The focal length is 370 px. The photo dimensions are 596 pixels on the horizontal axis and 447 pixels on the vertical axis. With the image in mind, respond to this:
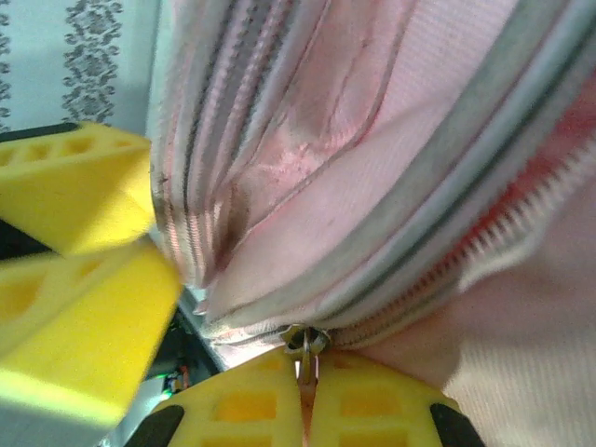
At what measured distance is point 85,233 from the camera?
0.392 feet

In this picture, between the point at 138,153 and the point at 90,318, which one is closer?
the point at 90,318

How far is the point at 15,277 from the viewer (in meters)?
0.07

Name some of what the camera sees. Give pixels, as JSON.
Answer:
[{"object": "pink fabric", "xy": [391, 140]}]

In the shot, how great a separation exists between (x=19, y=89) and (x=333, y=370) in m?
0.64

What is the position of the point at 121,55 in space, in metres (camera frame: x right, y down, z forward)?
(-0.277, -0.269, 0.568)

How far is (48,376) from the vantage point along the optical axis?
0.07 meters

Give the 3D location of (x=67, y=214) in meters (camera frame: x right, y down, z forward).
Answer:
(-0.073, -0.004, 0.114)

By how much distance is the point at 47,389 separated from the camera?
0.216 feet

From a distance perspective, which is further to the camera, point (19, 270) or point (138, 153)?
point (138, 153)

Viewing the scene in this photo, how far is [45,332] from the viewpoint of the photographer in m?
0.07

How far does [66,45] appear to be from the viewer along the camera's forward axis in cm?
52.4

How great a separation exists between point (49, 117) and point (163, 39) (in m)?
0.21

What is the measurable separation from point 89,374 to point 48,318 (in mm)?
14

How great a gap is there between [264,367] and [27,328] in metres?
0.04

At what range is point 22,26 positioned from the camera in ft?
1.61

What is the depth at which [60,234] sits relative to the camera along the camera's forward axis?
11.7 cm

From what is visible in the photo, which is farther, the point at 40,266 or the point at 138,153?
the point at 138,153
